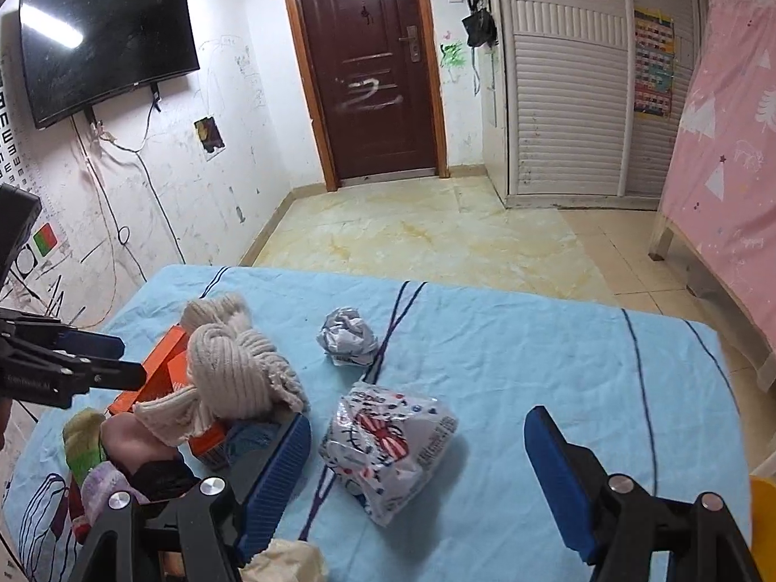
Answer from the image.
Operator: Does the crumpled plastic bag surpass 33 mm in width?
Robot: Yep
Operator: Which is nearer to the camera, would you say: the crumpled plastic bag or the dark door? Tell me briefly.
Robot: The crumpled plastic bag, it seems.
Operator: Guess how far the blue sheet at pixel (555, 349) is from the lens. In mm, please. Tell me briefly.
Robot: It's 205 mm away.
